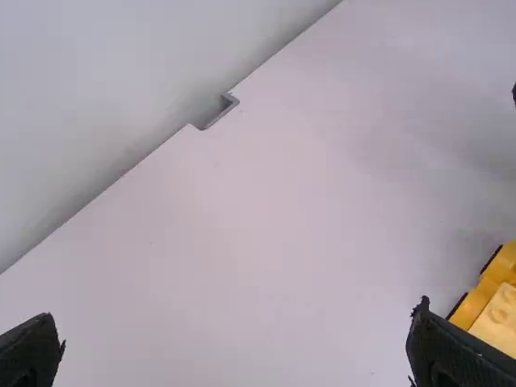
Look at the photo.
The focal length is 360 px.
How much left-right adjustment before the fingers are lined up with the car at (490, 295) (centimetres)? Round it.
18 cm right
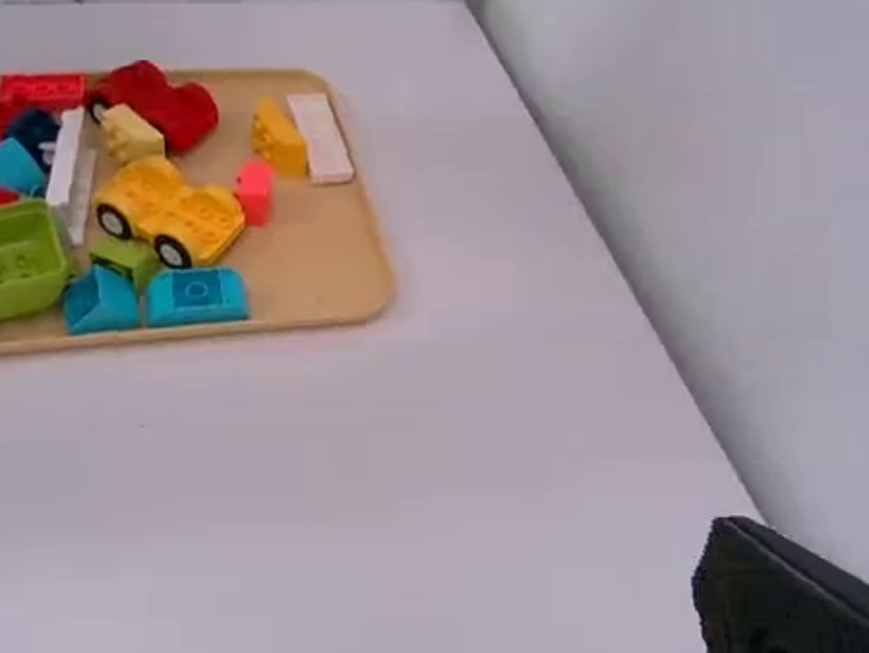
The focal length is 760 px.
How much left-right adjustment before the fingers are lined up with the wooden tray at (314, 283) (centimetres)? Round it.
2 cm left
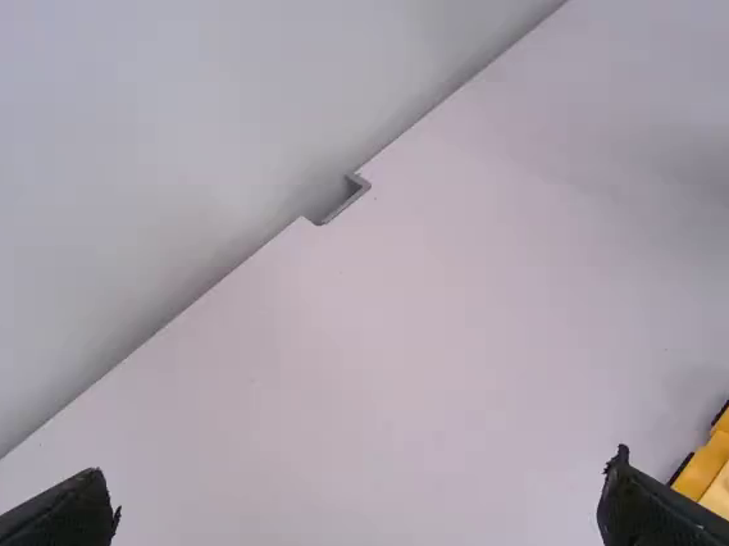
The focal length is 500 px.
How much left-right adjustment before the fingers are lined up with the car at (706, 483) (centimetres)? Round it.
17 cm right
